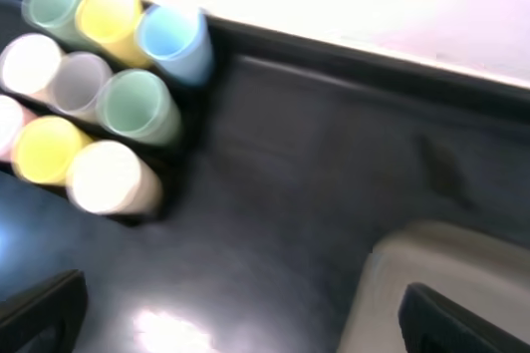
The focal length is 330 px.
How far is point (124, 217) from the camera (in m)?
0.407
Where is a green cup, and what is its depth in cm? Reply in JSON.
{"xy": [137, 111], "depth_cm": 36.8}
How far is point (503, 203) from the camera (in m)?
0.354
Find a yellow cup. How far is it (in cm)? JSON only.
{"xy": [51, 141], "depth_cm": 36.6}
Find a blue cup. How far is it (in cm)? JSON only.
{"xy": [172, 37], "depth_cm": 37.2}
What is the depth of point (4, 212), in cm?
44.5
